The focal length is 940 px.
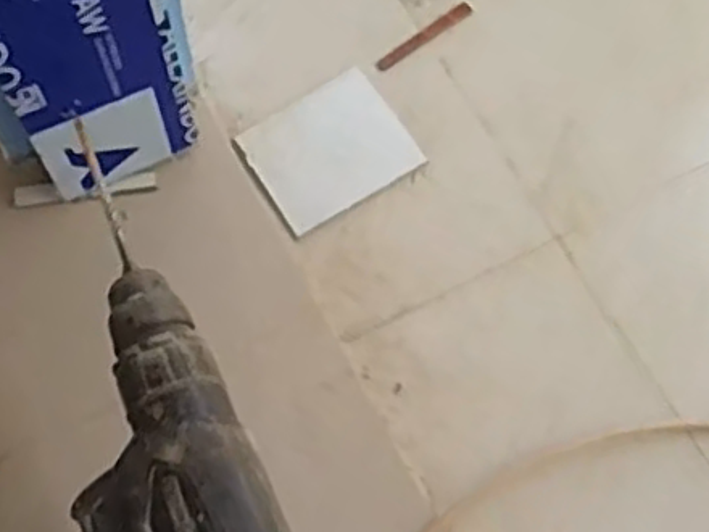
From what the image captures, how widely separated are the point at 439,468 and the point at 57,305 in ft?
0.914

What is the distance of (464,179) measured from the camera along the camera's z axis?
0.690 m

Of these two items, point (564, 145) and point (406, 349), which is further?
point (564, 145)

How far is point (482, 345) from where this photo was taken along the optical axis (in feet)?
2.110

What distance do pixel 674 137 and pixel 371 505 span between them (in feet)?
1.177

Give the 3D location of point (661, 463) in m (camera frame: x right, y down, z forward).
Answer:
(0.198, 0.127, 0.608)

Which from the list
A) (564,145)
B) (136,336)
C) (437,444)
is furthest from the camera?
(564,145)

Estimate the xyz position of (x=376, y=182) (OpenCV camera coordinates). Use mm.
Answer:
(16, -60, 680)

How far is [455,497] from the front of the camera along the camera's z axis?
0.601m

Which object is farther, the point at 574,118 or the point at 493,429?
the point at 574,118

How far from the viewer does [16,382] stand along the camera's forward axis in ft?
2.024

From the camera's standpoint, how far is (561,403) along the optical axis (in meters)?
0.630

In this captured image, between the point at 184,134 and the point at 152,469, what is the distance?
279mm

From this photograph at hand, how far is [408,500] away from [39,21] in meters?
0.360

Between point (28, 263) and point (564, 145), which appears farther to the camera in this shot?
point (564, 145)

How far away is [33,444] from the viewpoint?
0.612 metres

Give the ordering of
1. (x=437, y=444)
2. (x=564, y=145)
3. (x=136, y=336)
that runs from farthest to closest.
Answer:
(x=564, y=145), (x=437, y=444), (x=136, y=336)

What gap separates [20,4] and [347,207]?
27.7 centimetres

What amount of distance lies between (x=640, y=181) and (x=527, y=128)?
0.092 metres

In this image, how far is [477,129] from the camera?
70.7 cm

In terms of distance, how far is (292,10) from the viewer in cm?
74.0

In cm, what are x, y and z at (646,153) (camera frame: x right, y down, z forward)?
(21.9, -8.4, 70.7)

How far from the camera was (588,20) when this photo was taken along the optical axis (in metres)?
0.749
